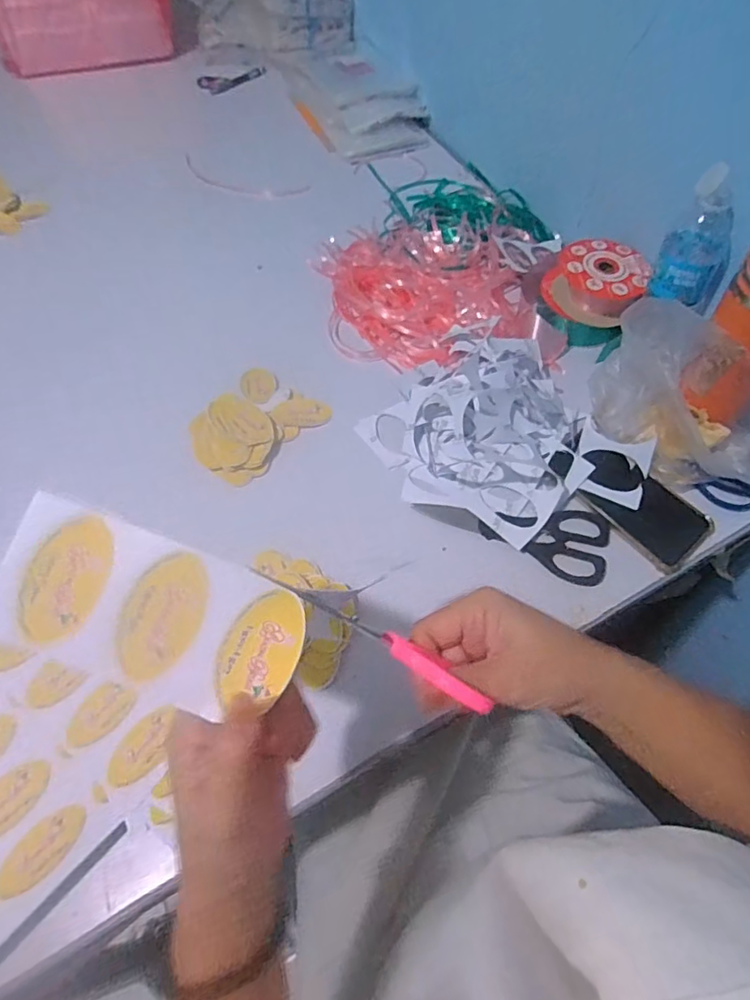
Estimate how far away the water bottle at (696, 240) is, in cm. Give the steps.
Edge pixels: (728, 165), (675, 301)
True span ~ 14.8 cm
Span in the image = sqrt((728 - 675)**2 + (301 - 165)**2) = 146 px
Focal length ~ 560 px
Distance from the camera = focal length * true span / span in the image = 560 * 14.8 / 146 = 56.8 cm
